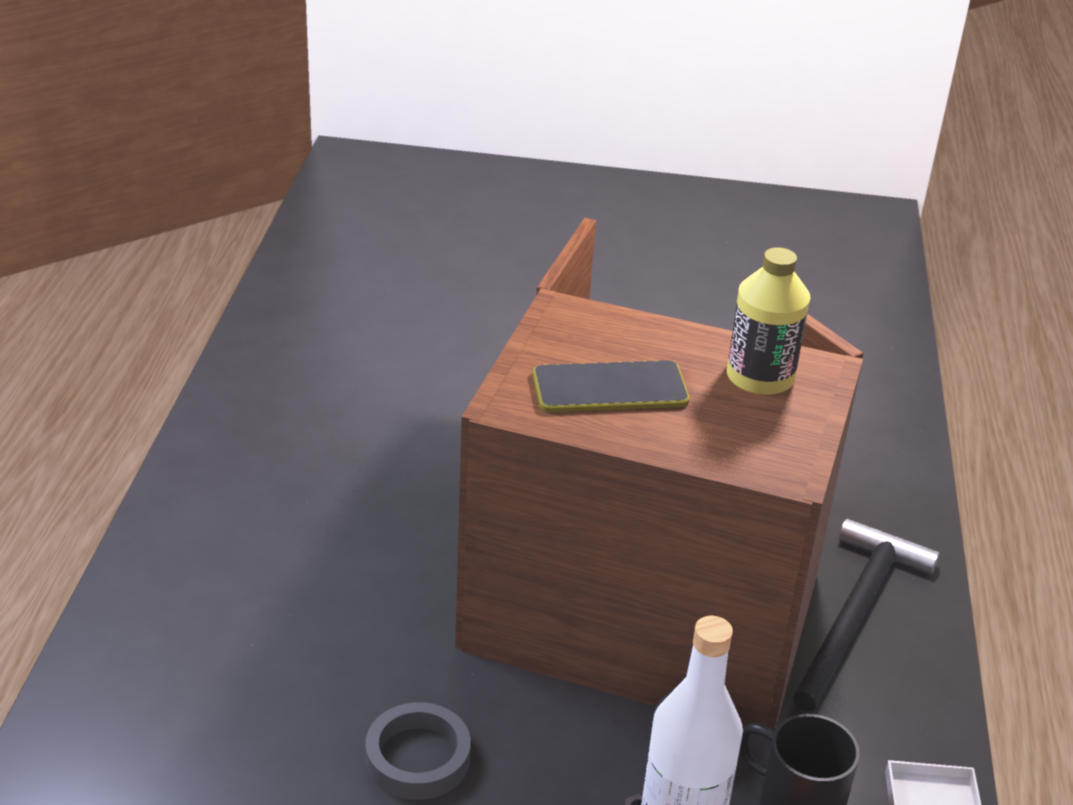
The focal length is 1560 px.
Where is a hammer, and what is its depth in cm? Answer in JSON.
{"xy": [858, 601], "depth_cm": 169.9}
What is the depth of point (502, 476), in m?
1.49
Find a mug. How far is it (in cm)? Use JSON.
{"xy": [809, 757], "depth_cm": 151.2}
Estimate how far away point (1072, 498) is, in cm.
317.8
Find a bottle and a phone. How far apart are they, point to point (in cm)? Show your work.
Bottle: pixel (769, 326), depth: about 147.2 cm
Phone: pixel (610, 386), depth: about 150.2 cm
Difference in the image plane: about 15.9 cm
Depth difference = 150.2 - 147.2 = 3.0 cm
Total distance = sqrt(difference in the image plane^2 + depth difference^2) = sqrt(15.9^2 + 3.0^2) = 16.2 cm
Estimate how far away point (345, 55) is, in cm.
246.7
